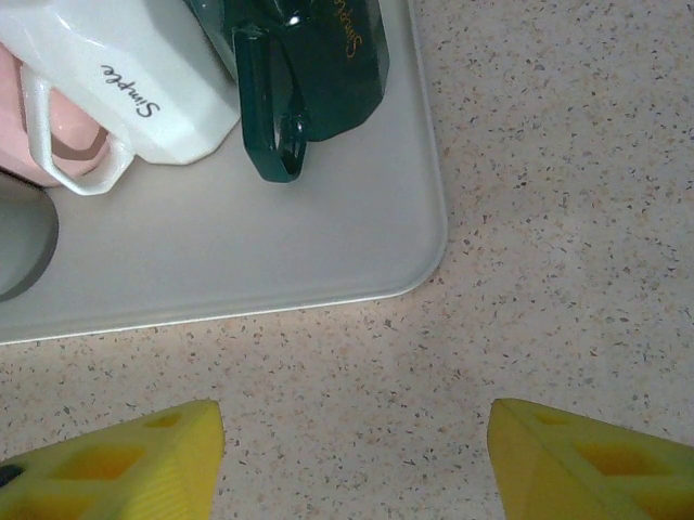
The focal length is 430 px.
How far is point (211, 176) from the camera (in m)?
0.250
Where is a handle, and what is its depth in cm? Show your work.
Position in the image: (278, 161)
Opposite edges: (262, 31), (279, 181)
Size in the image = √((279 - 262)² + (181 - 31)²) = 151 px
Physical size ≈ 6.7 cm
Depth = focal length · physical size / size in the image = 430 · 6.7 / 151 = 19.1 cm
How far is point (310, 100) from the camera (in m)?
0.203
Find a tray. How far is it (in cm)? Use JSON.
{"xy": [201, 241], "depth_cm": 24.3}
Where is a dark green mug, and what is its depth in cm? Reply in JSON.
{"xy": [307, 62], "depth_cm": 18.2}
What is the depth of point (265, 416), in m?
0.221
